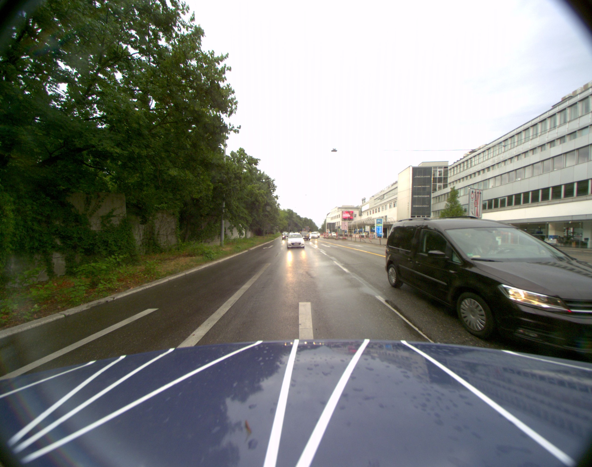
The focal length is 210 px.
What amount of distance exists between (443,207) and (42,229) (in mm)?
59308

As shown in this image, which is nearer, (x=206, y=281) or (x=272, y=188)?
(x=206, y=281)

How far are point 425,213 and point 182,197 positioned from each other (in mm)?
58714

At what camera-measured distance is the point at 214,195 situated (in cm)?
1625

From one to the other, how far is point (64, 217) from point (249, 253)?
1061 centimetres

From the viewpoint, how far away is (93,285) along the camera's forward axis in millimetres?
5842

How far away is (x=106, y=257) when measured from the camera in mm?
8183

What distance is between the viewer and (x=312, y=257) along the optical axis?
13403 millimetres

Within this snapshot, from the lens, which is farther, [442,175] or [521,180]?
[442,175]

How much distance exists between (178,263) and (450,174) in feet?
208

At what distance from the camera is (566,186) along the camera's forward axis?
959 inches

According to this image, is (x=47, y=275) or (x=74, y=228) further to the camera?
(x=74, y=228)

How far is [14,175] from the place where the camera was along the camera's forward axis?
624cm

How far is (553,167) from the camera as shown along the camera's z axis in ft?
80.9

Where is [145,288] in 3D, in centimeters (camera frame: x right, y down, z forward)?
(-491, 170, 675)

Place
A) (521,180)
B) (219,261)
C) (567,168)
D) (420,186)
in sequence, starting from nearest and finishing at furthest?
(219,261) < (567,168) < (521,180) < (420,186)

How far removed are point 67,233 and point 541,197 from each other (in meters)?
50.1

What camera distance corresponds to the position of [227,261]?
12.9 metres

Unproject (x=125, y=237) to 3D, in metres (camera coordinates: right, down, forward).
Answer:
(-7.28, 0.05, 8.81)

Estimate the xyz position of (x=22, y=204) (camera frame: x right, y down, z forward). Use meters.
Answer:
(-7.90, -0.89, 5.99)

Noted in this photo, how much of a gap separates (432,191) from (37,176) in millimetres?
63709

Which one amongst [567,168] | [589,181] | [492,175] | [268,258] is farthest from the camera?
[492,175]

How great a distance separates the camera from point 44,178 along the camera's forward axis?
6.11 m
